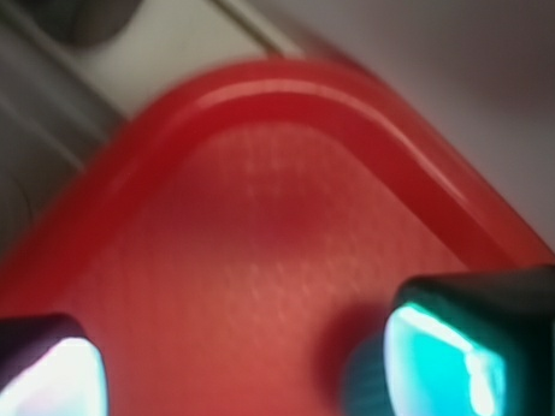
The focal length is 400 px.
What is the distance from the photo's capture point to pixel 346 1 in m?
0.127

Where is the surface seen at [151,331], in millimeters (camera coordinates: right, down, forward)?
(-38, 37, 117)

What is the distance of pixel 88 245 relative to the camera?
0.112 m

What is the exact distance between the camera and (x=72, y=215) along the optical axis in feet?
0.351

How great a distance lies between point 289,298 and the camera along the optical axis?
12.4 centimetres

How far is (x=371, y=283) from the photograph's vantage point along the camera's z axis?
12.8cm

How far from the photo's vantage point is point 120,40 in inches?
4.65

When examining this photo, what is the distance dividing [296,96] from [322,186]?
2.8 centimetres

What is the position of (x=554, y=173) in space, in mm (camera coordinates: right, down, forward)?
(99, -12, 141)

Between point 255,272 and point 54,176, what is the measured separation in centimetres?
6.9

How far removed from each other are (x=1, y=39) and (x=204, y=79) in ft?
0.222

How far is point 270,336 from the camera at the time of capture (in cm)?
12.3

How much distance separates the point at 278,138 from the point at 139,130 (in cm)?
4.1

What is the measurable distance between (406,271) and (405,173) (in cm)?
3.1

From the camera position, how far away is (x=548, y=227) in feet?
0.461

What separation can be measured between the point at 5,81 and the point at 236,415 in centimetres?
12.8

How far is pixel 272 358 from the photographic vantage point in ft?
0.406

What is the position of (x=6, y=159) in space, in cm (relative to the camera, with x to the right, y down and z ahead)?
(-8.5, -1.5, 11.6)
